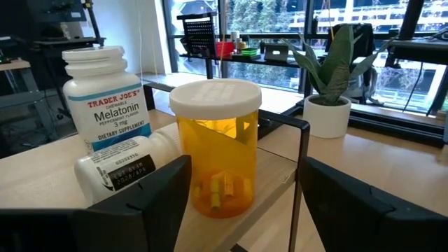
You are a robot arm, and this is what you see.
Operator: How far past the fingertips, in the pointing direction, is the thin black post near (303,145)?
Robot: 47 mm
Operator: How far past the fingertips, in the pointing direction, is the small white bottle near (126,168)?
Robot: 9 mm
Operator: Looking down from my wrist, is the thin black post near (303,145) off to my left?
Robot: no
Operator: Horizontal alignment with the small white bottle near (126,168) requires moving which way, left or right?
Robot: left
